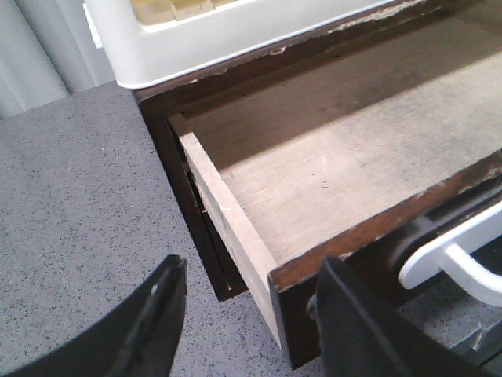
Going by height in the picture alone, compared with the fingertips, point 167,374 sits lower.
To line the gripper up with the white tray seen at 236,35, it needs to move 0.6 cm left.
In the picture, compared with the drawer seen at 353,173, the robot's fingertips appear lower.
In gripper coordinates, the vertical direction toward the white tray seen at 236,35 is up.
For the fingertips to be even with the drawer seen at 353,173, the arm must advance 15.6 cm.
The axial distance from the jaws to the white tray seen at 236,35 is 13.2 cm.
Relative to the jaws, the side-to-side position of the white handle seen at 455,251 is 8.6 cm right.
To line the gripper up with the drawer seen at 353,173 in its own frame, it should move 7.4 cm right and 2.4 cm down.
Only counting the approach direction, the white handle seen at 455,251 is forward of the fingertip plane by 4.2 cm.
